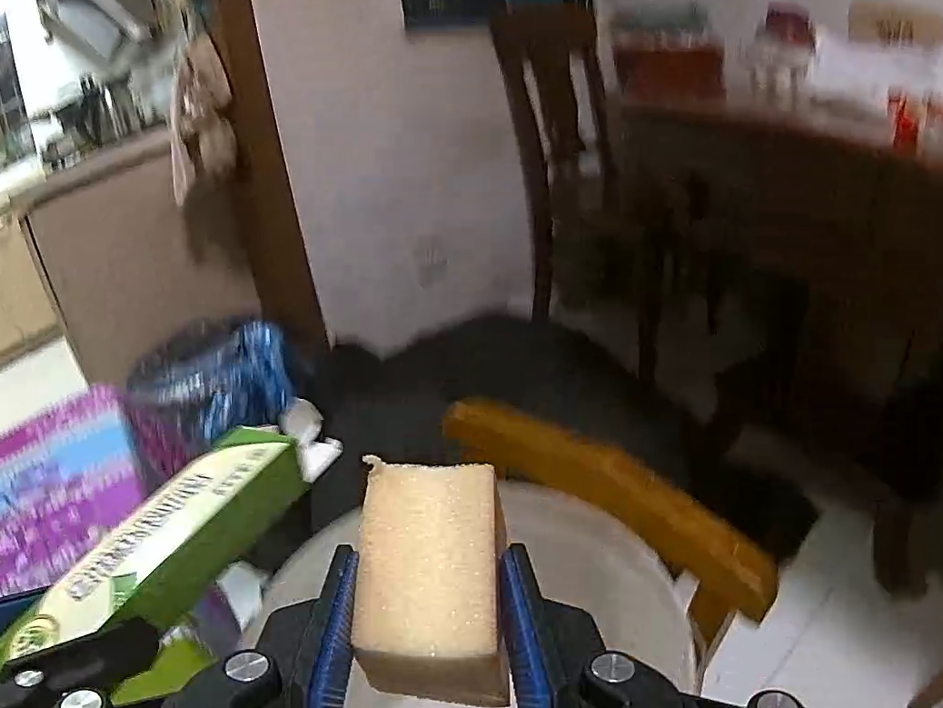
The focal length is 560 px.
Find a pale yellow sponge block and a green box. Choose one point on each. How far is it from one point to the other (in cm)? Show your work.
Pale yellow sponge block: at (423, 624), depth ~ 10.9 cm
Green box: at (161, 559), depth ~ 15.1 cm
Gap across the image ~ 8.0 cm
Depth gap = 15.1 - 10.9 = 4.2 cm
Distance = sqrt(gap across the image**2 + depth gap**2) = sqrt(8.0**2 + 4.2**2) = 9.0 cm
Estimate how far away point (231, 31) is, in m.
0.839
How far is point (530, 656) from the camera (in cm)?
8.7
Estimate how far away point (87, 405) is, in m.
0.605
